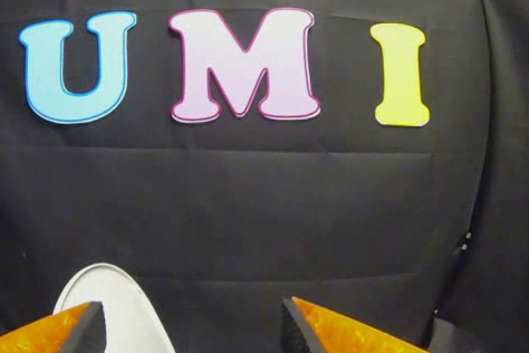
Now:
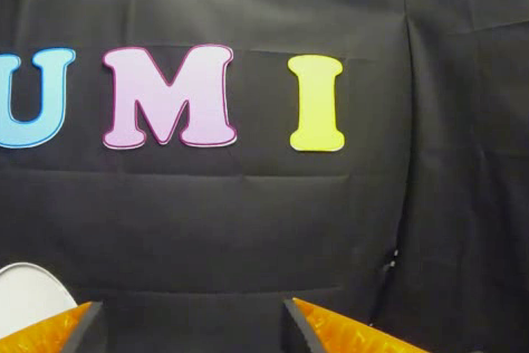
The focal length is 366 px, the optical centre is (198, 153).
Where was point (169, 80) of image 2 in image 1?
[245, 46]
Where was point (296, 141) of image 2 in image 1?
[381, 114]
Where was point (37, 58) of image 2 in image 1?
[92, 23]
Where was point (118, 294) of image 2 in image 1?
[185, 284]
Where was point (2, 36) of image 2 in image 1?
[51, 1]
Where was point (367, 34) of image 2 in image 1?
[447, 4]
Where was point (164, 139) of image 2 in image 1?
[241, 110]
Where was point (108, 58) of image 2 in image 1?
[175, 22]
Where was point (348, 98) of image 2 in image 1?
[432, 70]
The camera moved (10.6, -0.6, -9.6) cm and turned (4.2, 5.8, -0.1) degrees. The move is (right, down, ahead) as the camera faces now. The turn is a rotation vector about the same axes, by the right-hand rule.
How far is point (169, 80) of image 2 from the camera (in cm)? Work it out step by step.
Match in image 1: (245, 46)
Lens distortion: too large to triangulate
Estimated depth: about 98.6 cm
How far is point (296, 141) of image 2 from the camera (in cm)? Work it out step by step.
Match in image 1: (381, 114)
Lens distortion: too large to triangulate
Estimated depth: about 99.3 cm
